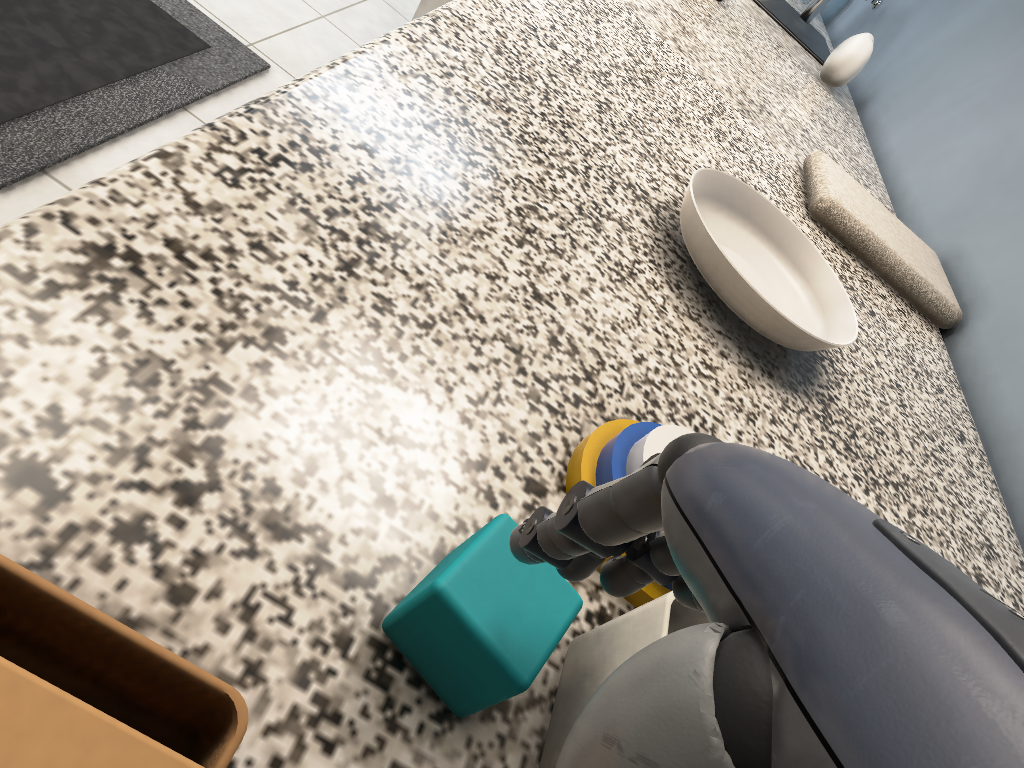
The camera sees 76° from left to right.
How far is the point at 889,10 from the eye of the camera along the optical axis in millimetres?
2159

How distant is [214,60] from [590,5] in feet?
4.510

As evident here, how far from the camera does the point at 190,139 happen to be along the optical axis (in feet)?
1.159

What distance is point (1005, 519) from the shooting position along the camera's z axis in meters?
0.708

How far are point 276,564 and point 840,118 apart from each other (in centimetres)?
177.1

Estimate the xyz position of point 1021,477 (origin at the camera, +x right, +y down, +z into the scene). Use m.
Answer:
(0.584, 0.107, 0.748)

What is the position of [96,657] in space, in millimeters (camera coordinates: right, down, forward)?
(-118, 78, 186)

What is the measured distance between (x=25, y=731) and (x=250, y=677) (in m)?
0.087

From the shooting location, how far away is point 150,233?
30.4cm

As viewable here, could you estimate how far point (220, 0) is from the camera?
6.742 feet

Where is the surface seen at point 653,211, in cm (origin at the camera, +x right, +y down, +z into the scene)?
(14.0, -17.0, 64.5)

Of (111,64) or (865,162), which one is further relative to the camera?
(111,64)

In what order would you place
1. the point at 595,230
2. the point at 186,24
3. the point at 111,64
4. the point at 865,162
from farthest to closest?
the point at 186,24, the point at 111,64, the point at 865,162, the point at 595,230

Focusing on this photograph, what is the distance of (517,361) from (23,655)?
271mm

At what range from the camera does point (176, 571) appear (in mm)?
231

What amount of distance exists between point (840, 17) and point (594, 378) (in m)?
2.919

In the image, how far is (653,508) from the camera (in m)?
0.146

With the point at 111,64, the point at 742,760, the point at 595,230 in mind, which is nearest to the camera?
the point at 742,760

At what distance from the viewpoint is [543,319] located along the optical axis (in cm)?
44.0

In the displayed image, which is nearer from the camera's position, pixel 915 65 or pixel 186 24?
pixel 915 65

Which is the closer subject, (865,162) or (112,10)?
(865,162)

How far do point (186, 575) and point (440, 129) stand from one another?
38.4 centimetres

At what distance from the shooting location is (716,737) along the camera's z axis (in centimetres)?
8.5
